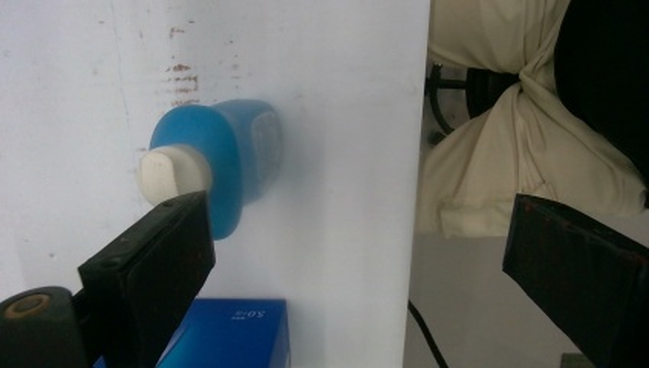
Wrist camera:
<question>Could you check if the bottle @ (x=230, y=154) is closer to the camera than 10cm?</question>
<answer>no</answer>
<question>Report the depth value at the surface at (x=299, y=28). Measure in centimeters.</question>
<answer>Approximately 32.2cm.</answer>
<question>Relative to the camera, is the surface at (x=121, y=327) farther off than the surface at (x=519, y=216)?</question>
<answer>no</answer>
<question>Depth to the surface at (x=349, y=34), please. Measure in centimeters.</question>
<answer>32.2cm from the camera.</answer>
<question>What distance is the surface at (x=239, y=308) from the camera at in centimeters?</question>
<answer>I'd estimate 36.8cm.</answer>
